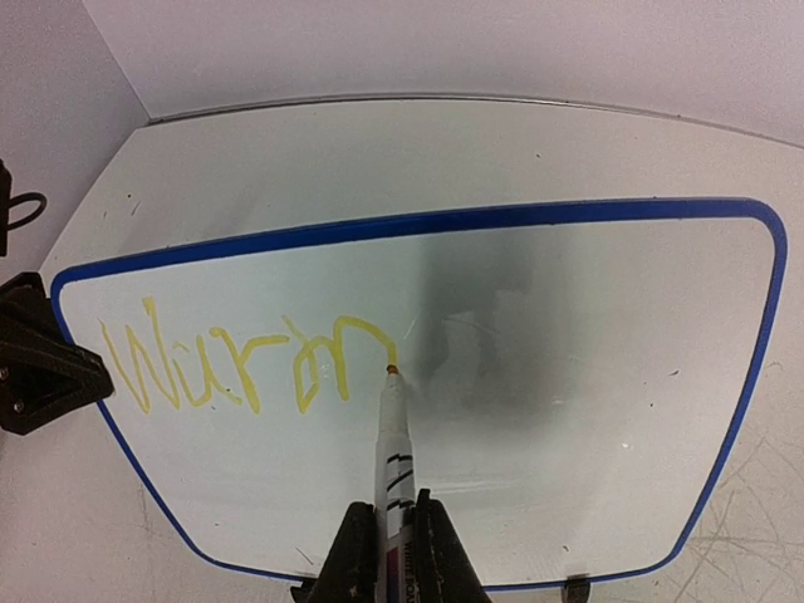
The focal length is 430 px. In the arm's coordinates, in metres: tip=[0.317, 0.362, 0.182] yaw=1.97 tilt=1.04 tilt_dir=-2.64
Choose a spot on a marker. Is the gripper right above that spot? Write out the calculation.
Marker: at (395, 493)
Going straight down, the gripper lands at: (449, 536)
Error right in the picture ≈ -0.002 m
Error up in the picture ≈ 0.006 m
Picture right, in the arm's axes = (cos(yaw), sin(yaw)) = (cos(1.97), sin(1.97)) = (-0.389, 0.921)
Picture up, in the arm's axes = (-sin(yaw), cos(yaw)) = (-0.921, -0.389)
Move = error right × picture right + error up × picture up = -0.002 × (-0.389, 0.921) + 0.006 × (-0.921, -0.389) = (-0.005, -0.004) m
Goal = tip + move = (0.317, 0.362) + (-0.005, -0.004) = (0.312, 0.358) m
Distance to move = √((-0.005)² + (-0.004)²) = 0.006 m
Lined up (within 0.02 m)? 0.006 < 0.02, so yes
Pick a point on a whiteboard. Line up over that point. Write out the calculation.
Whiteboard: at (582, 377)
Going straight down, the gripper lands at: (449, 536)
Error right in the picture ≈ 0.058 m
Error up in the picture ≈ 0.045 m
Picture right, in the arm's axes = (cos(yaw), sin(yaw)) = (cos(1.97), sin(1.97)) = (-0.389, 0.921)
Picture up, in the arm's axes = (-sin(yaw), cos(yaw)) = (-0.921, -0.389)
Move = error right × picture right + error up × picture up = 0.058 × (-0.389, 0.921) + 0.045 × (-0.921, -0.389) = (-0.064, 0.036) m
Goal = tip + move = (0.317, 0.362) + (-0.064, 0.036) = (0.253, 0.398) m
Distance to move = √((-0.064)² + 0.036²) = 0.073 m
Lined up before moving (within 0.02 m)? 0.073 ≥ 0.02, so no
